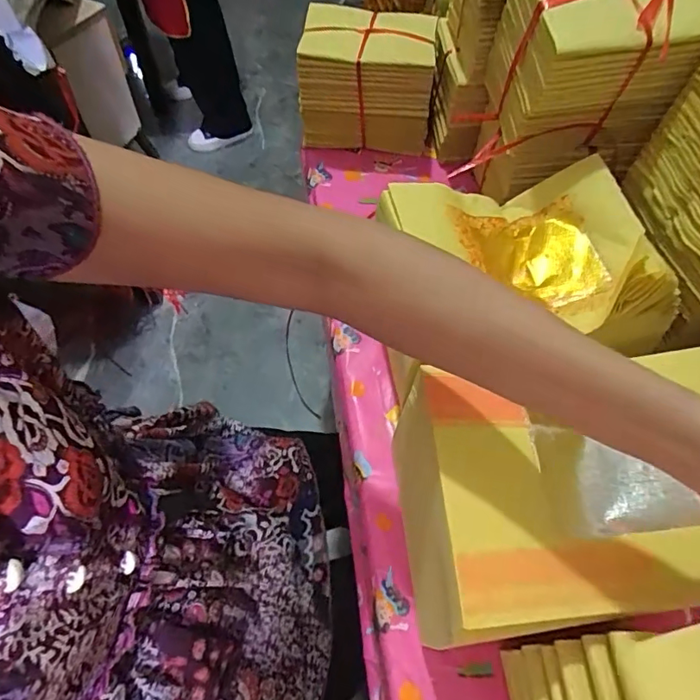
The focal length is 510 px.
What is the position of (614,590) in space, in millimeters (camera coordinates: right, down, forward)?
(161, 145, 313)

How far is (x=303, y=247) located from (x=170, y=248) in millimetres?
65

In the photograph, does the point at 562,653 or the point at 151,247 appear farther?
the point at 562,653

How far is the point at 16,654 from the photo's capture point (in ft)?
0.781

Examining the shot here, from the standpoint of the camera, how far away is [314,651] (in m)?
0.552

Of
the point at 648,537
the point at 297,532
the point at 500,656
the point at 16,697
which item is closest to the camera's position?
the point at 16,697

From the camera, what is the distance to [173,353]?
4.521ft

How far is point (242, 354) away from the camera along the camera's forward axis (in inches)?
54.39

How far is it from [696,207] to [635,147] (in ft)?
0.389

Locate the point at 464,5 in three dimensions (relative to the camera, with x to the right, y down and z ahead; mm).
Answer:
(127, -382, 533)

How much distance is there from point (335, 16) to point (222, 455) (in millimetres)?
541

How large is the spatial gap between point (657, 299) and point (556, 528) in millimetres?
197

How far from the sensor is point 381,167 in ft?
2.192

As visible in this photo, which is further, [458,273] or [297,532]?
[297,532]

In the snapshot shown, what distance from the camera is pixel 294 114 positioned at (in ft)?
7.317

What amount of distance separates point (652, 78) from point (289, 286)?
0.374m

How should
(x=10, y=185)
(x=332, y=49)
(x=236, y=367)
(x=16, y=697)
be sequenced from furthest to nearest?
1. (x=236, y=367)
2. (x=332, y=49)
3. (x=16, y=697)
4. (x=10, y=185)

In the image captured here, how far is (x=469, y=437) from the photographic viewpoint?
0.340 metres

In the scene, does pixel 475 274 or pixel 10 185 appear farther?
pixel 475 274

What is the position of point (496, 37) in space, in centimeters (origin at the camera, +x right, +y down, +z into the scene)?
(14.6, -31.1, 47.9)

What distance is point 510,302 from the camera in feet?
0.849

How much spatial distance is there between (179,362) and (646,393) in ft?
4.227

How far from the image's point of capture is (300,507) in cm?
64.6
